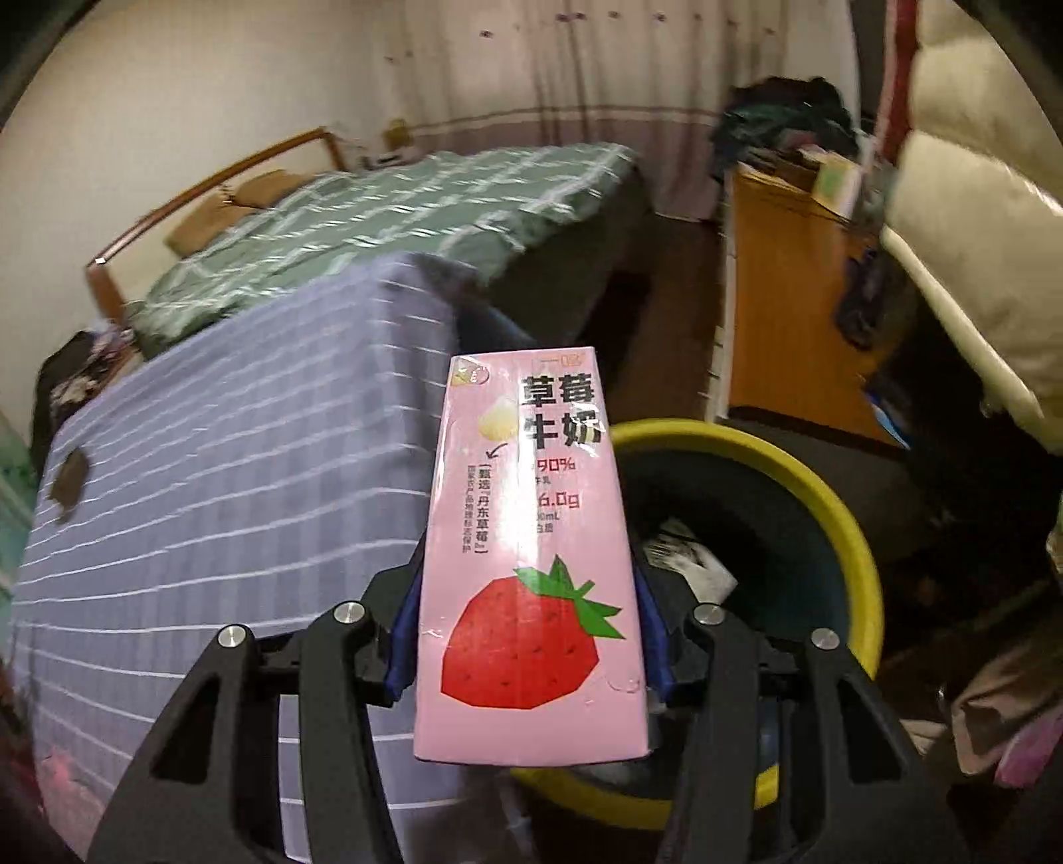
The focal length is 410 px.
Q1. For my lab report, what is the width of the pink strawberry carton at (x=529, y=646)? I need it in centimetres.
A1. 5 cm.

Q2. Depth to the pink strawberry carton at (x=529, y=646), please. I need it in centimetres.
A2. 8 cm.

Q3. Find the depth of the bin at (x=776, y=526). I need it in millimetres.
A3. 239 mm.

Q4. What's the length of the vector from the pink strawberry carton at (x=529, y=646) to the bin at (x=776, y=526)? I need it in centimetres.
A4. 24 cm.

